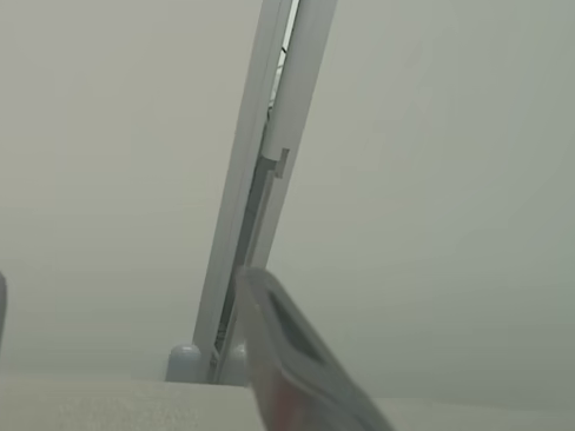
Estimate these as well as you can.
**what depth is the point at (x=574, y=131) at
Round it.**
It's about 30 inches away.

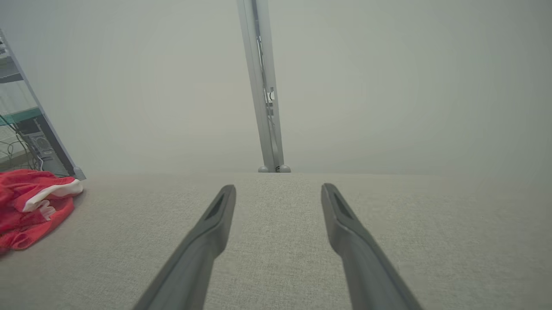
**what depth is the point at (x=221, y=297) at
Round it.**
It's about 8 inches away.

